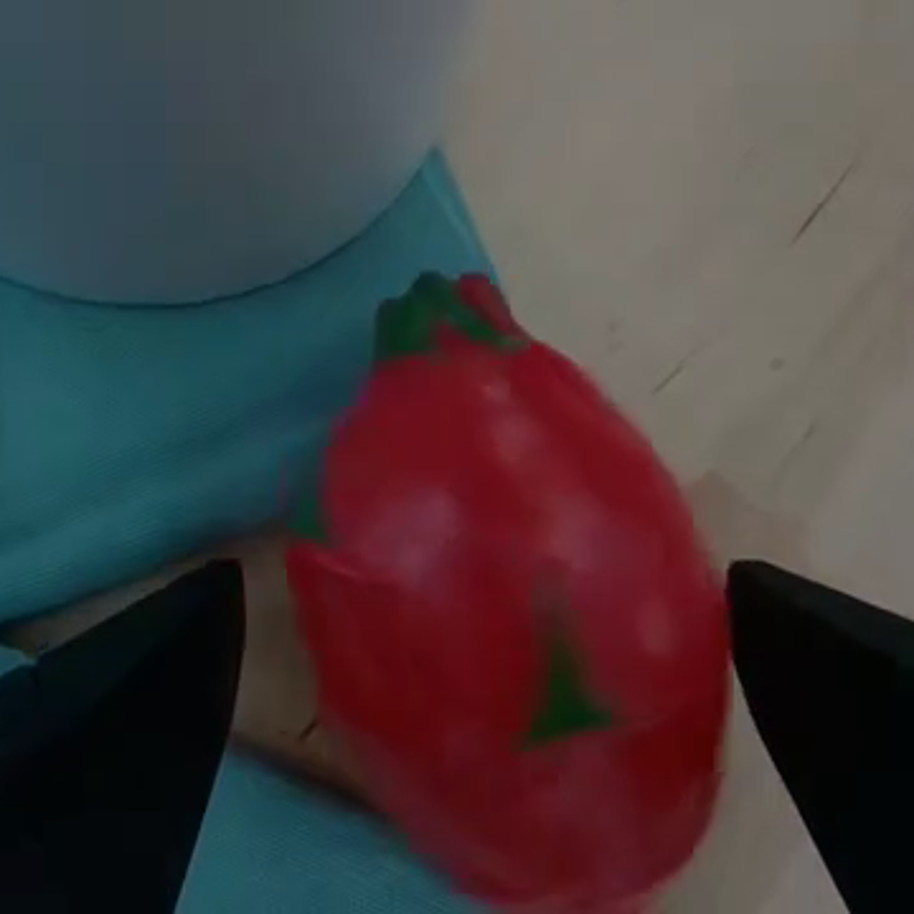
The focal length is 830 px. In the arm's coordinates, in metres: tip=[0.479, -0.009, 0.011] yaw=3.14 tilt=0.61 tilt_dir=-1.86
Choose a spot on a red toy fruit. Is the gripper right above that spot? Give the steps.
Red toy fruit: pixel (514, 633)
Spot straight below the gripper: (491, 609)
Offset right in the image ≈ -0.006 m (as if seen from straight overhead; perspective puts the point's pixel right of the landing spot)
Offset up in the image ≈ -0.004 m
Image right, in the arm's axes = (cos(yaw), sin(yaw)) = (cos(3.14), sin(3.14)) = (-1.000, 0.002)
Image up, in the arm's axes = (-sin(yaw), cos(yaw)) = (-0.002, -1.000)
Move = offset right · image right + offset up · image up = -0.006 · (-1.000, 0.002) + (-0.004) · (-0.002, -1.000) = (0.006, 0.004) m
Target = tip + move = (0.479, -0.009) + (0.006, 0.004) = (0.485, -0.005) m
Distance to move = √(0.006² + 0.004²) = 0.007 m
Lined up (within 0.02 m)? 0.007 < 0.02, so yes
